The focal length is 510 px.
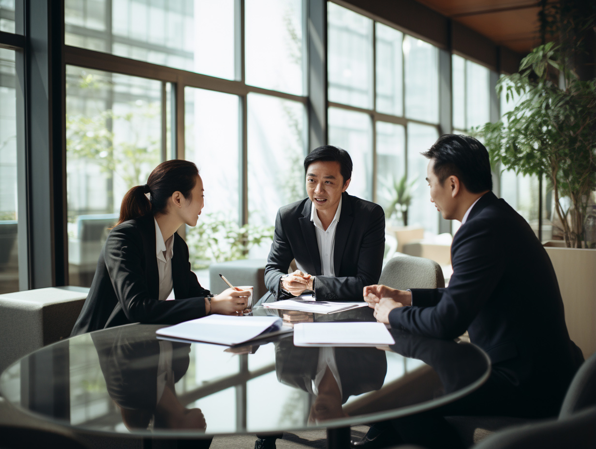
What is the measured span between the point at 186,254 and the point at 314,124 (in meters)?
4.01

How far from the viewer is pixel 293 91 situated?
576 centimetres

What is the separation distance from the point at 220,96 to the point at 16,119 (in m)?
1.98

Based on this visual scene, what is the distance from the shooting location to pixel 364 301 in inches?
82.4

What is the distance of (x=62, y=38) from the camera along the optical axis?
334cm

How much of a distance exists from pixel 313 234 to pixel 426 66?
6394mm

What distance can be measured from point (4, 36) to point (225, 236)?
2406mm

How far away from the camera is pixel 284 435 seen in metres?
2.40

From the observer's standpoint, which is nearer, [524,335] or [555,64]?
[524,335]

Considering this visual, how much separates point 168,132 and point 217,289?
142cm

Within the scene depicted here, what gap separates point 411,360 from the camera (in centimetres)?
121

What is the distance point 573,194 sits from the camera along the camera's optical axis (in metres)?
3.52

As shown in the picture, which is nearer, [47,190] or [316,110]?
[47,190]

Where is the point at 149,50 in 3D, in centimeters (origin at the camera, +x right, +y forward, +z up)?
(-122, 420, 143)

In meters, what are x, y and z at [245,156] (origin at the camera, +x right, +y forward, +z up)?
(-0.53, 5.13, 0.69)

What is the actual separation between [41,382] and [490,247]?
1.16 metres

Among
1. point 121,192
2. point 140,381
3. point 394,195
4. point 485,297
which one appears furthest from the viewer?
point 394,195

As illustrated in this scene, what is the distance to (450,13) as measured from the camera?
775 cm

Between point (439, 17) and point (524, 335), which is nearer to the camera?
point (524, 335)

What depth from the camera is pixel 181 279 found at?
204 cm

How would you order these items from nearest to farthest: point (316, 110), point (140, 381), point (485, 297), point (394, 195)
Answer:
point (140, 381)
point (485, 297)
point (316, 110)
point (394, 195)

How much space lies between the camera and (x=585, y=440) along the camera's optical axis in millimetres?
707

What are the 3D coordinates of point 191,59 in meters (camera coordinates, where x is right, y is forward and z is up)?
(-0.96, 4.61, 1.49)
